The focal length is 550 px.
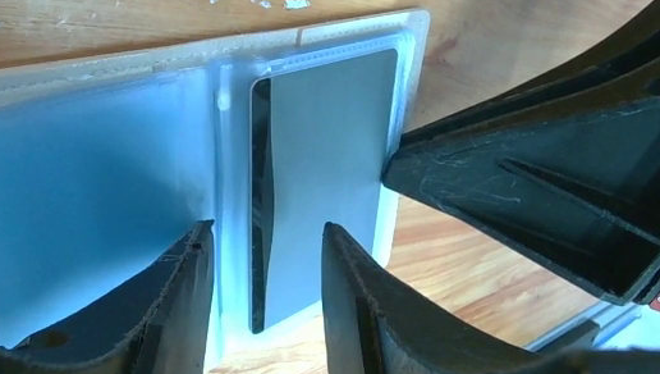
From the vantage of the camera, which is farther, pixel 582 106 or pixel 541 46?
pixel 541 46

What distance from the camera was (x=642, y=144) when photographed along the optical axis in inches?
6.35

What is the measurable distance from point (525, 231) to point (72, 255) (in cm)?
13.5

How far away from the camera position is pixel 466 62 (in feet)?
0.715

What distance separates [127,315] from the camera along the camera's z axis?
0.081 meters

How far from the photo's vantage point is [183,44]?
0.128m

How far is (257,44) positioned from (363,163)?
57 mm

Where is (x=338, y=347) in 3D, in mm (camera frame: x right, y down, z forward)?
(1, 32, 111)

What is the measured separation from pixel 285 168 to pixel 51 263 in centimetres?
6.7

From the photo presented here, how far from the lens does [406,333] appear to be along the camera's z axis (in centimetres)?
8.0

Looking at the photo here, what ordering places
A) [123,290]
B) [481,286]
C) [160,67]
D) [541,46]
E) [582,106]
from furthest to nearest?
[481,286] > [541,46] > [582,106] > [160,67] > [123,290]

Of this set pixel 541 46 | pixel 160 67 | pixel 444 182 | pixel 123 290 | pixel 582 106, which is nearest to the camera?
pixel 123 290

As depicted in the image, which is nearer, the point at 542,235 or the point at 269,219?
the point at 269,219

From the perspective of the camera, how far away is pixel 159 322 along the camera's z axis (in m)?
0.079

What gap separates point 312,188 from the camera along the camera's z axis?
0.554ft

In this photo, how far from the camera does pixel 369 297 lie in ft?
0.313

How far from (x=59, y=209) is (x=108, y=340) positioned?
0.060 meters

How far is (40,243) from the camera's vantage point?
0.390 ft

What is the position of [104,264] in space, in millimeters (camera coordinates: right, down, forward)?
(-56, 19, 132)

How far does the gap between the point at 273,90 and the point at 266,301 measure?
0.068m

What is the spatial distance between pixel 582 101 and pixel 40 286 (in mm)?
150

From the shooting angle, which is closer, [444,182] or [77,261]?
[77,261]

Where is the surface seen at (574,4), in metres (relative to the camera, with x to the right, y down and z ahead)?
(0.111, -0.084, 0.262)
